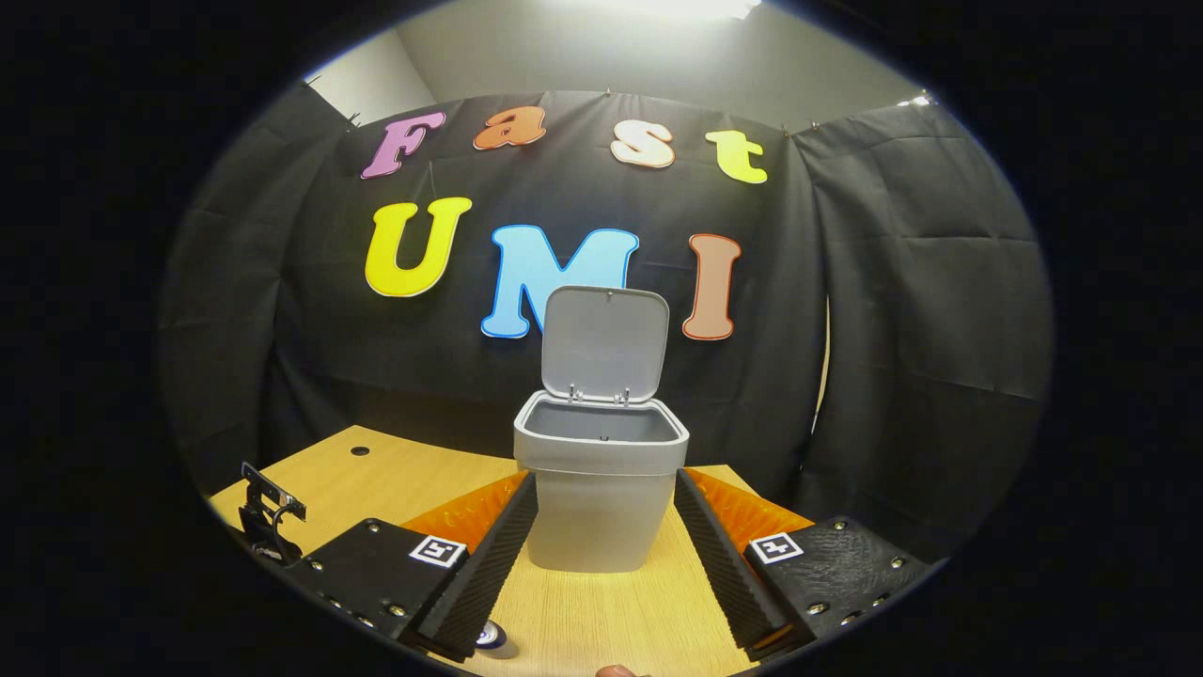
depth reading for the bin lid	45.2 cm
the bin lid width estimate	19.2 cm
